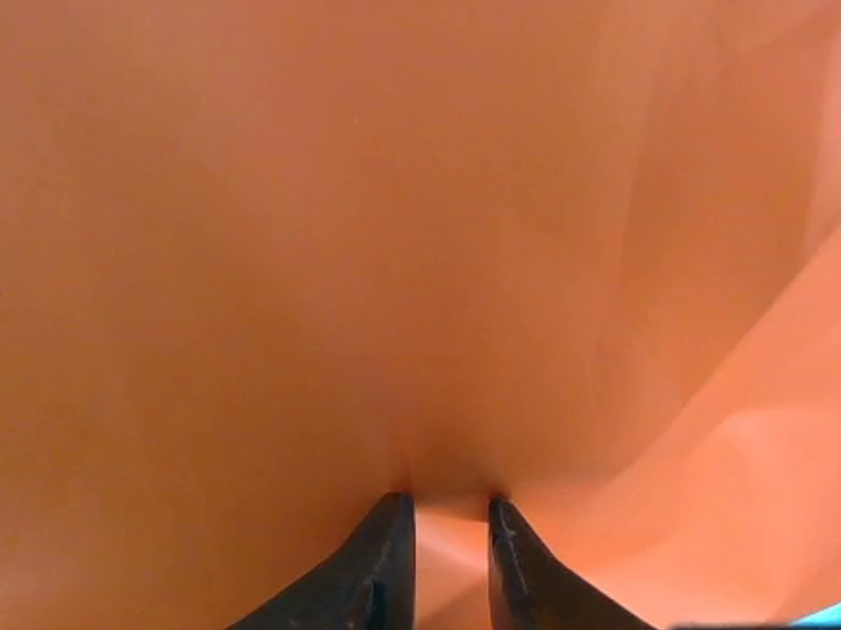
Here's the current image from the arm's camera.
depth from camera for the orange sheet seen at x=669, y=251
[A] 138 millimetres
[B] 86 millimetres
A
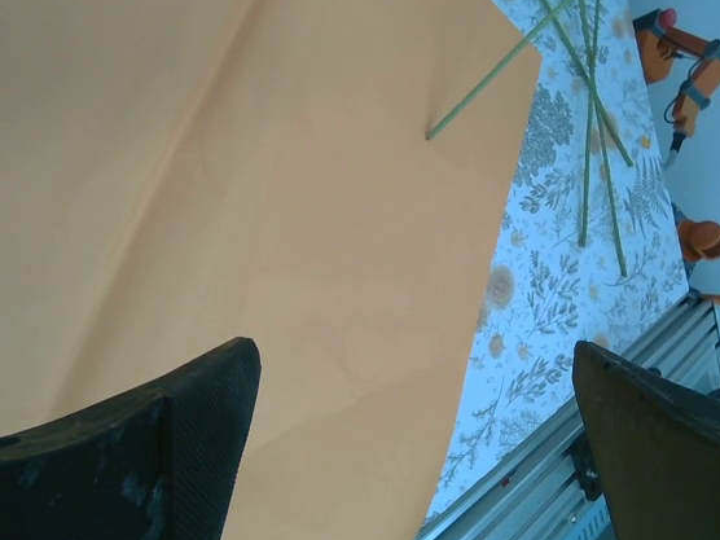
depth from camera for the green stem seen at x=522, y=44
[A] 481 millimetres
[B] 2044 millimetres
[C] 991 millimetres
A
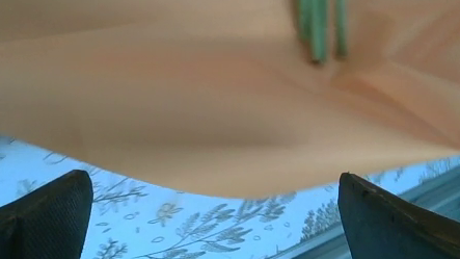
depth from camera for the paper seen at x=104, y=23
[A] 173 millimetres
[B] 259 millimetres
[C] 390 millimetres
A
